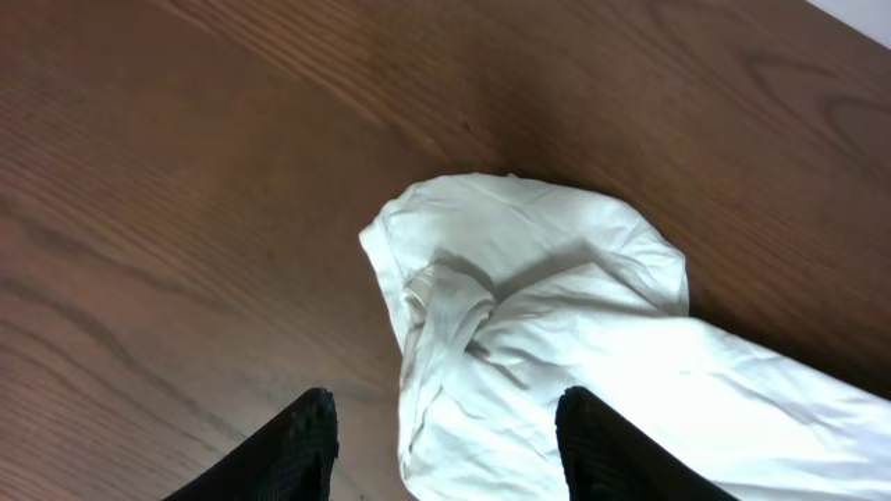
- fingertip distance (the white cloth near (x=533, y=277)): 25.7 centimetres.
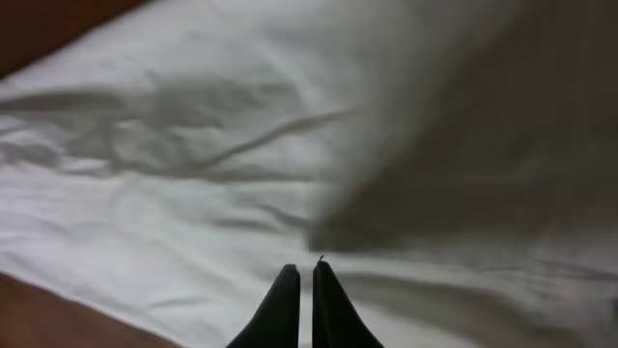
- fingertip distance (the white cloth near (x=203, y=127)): 7.8 centimetres.
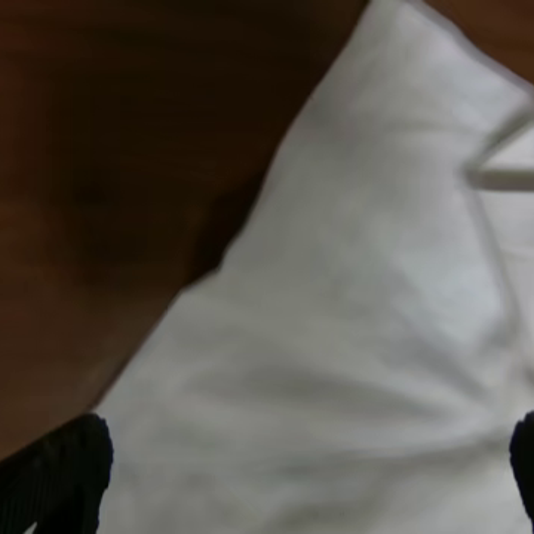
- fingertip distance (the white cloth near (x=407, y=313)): 10.5 centimetres.
